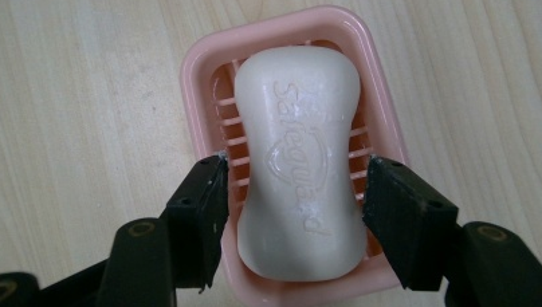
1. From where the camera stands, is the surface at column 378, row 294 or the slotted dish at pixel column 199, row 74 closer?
It looks like the slotted dish at pixel column 199, row 74 is nearer.
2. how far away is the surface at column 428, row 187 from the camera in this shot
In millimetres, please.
75 millimetres.
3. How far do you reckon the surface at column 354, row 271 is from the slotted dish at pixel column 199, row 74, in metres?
Estimated: 0.103 metres.
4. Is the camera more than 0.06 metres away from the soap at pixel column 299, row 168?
yep
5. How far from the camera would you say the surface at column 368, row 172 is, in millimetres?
103 millimetres, roughly.
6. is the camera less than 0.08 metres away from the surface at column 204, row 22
nope
